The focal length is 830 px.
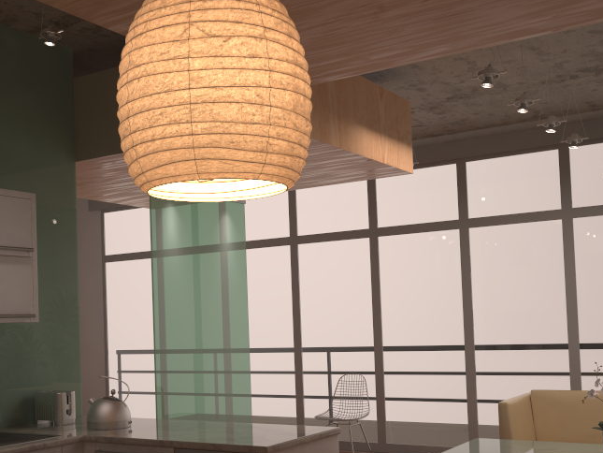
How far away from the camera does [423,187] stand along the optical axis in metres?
9.04

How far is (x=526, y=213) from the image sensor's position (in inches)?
334

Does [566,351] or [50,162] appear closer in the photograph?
[50,162]

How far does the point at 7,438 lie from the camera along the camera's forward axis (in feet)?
15.0

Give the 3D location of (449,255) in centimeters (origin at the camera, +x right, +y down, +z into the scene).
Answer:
(154, 32, 883)

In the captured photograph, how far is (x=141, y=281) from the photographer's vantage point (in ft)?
35.7

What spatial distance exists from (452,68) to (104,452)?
13.3 feet

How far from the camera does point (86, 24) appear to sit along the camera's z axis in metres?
5.23

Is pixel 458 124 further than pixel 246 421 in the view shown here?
Yes

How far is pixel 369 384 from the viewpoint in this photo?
9.15 meters

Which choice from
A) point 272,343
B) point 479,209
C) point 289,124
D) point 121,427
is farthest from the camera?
point 272,343

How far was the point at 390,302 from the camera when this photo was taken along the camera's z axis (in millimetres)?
9105

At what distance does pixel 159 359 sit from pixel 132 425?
4.63 feet

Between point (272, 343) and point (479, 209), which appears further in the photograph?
point (272, 343)

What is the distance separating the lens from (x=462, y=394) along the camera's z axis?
8.63 m

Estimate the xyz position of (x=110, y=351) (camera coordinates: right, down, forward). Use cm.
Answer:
(-261, 171, 1106)

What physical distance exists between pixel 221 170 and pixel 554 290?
23.7 ft

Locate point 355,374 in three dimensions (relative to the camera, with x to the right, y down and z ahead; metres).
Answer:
(0.61, 1.66, 9.24)

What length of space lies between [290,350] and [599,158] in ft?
12.8

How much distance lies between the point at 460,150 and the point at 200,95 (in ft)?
24.6

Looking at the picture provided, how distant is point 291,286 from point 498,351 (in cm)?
252

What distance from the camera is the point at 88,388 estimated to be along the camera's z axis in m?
11.2

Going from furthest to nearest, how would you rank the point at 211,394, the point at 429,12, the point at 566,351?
the point at 566,351 → the point at 211,394 → the point at 429,12
